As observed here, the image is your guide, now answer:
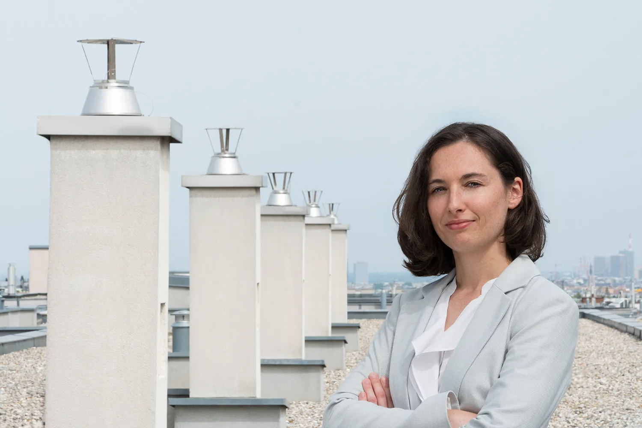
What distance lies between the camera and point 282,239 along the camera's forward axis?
11977 millimetres

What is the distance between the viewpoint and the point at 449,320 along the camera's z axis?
7.91ft

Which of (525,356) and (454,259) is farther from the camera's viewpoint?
(454,259)

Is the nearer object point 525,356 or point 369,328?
point 525,356

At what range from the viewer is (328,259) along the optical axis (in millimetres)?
15188

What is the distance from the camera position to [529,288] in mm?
2246

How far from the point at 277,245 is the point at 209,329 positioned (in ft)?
11.7

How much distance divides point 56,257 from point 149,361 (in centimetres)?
99

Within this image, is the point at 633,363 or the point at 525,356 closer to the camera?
the point at 525,356

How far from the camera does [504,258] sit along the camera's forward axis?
7.91ft

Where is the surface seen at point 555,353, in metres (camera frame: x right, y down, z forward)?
(0.64, 0.38, 2.14)

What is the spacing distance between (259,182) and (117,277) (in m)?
3.17

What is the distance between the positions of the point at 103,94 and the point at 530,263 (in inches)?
155

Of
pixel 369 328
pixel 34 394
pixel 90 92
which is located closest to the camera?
pixel 90 92

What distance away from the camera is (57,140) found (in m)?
5.50

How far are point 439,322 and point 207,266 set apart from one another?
6.33 m

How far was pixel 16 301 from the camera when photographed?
77.5ft

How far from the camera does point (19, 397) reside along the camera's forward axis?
9.46 m

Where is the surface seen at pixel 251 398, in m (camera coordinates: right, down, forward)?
(-0.75, 1.99, 8.42)

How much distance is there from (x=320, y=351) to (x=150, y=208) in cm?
938

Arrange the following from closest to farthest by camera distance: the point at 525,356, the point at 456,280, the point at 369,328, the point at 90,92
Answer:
the point at 525,356 → the point at 456,280 → the point at 90,92 → the point at 369,328

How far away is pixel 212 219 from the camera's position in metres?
8.59

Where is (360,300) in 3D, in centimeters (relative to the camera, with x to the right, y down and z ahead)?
(144, 318, 2861)
